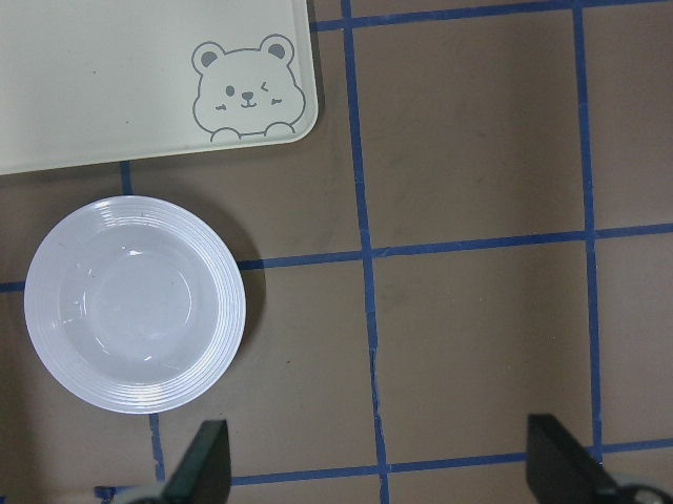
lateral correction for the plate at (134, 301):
left
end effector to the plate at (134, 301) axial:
35.6 centimeters
